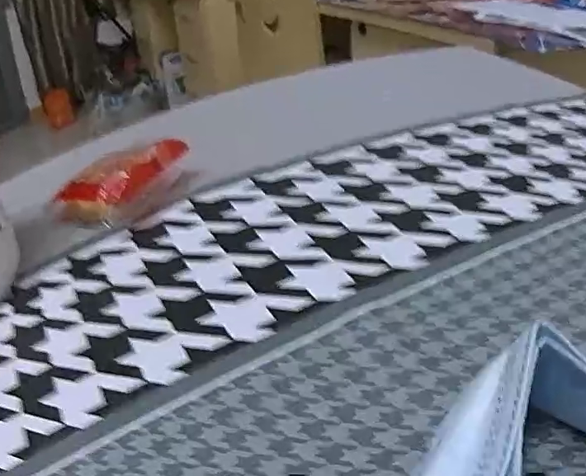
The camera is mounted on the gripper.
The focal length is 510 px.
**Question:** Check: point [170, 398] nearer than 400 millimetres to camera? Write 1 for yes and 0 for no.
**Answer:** 1

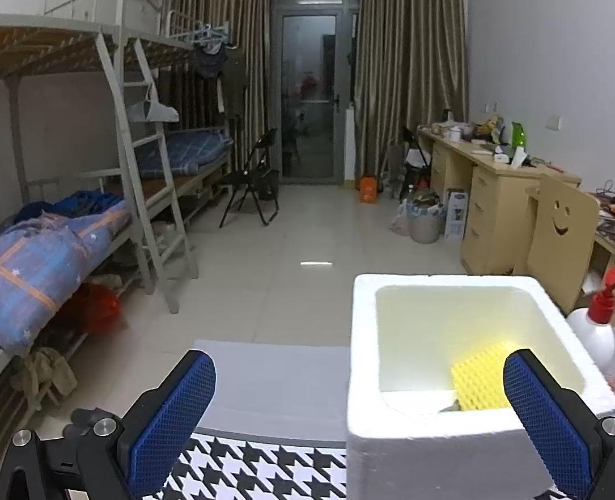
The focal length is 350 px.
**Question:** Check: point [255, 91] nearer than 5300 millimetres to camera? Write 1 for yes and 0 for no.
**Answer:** 1

